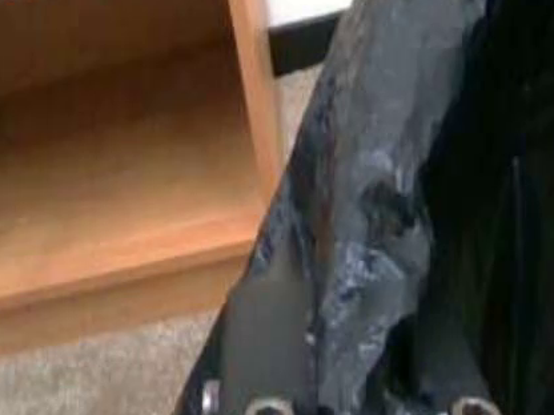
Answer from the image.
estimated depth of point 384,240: 105 mm
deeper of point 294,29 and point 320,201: point 294,29
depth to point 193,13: 811 mm
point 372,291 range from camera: 101 mm
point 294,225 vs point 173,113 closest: point 294,225
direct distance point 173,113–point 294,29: 199 mm
